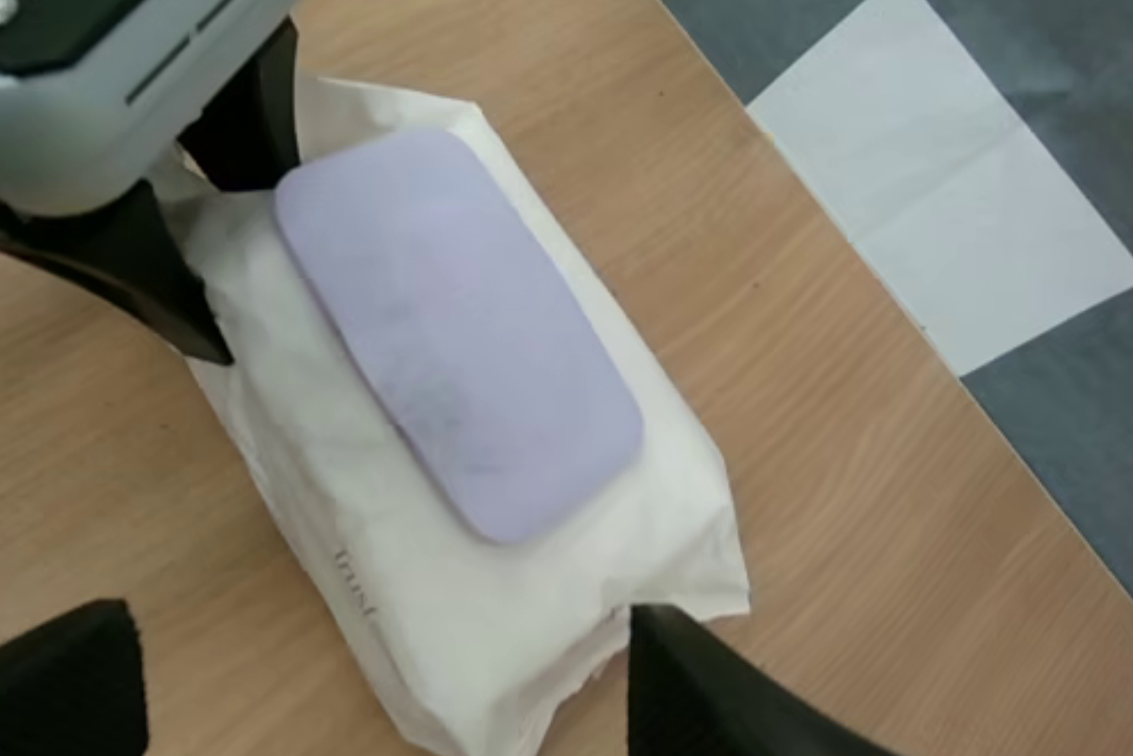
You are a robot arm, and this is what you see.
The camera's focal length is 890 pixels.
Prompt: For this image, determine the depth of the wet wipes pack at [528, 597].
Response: The wet wipes pack at [528, 597] sits about 22.3 centimetres away.

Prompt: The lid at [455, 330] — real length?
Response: Maybe 11.1 centimetres.

